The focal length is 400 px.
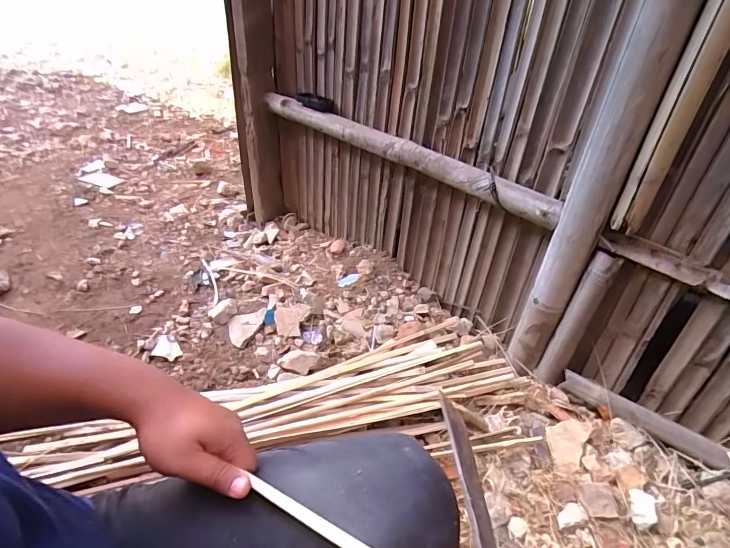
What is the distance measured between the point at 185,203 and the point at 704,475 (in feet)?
5.209

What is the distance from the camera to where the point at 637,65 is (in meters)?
0.605

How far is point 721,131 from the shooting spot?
0.615 meters

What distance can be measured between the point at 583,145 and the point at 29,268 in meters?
1.463

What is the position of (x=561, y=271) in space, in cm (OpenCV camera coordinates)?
(38.4, -0.4, 78.6)

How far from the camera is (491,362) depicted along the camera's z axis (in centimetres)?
91.0

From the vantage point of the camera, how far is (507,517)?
71.7 centimetres

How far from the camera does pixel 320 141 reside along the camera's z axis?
1113 millimetres

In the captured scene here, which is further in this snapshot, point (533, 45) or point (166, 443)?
point (533, 45)

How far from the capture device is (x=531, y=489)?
73.8 centimetres

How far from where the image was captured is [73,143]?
75.61 inches

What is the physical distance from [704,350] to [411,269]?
0.645 m

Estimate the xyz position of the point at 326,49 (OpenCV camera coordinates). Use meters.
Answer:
(-0.098, -0.581, 1.042)

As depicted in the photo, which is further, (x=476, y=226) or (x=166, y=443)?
(x=476, y=226)

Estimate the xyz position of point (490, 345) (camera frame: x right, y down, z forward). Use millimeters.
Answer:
(305, 173, 980)

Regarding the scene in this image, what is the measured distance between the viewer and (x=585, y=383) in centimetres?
84.1

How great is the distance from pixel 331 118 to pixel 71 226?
0.974m

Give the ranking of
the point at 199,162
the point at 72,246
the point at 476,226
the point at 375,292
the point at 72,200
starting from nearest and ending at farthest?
1. the point at 476,226
2. the point at 375,292
3. the point at 72,246
4. the point at 72,200
5. the point at 199,162

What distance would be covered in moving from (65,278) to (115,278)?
0.137 m

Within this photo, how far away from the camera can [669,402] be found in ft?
2.629

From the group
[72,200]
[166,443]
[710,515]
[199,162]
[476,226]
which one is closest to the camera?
[166,443]

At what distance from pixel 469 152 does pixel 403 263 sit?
1.204 feet

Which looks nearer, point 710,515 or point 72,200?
point 710,515
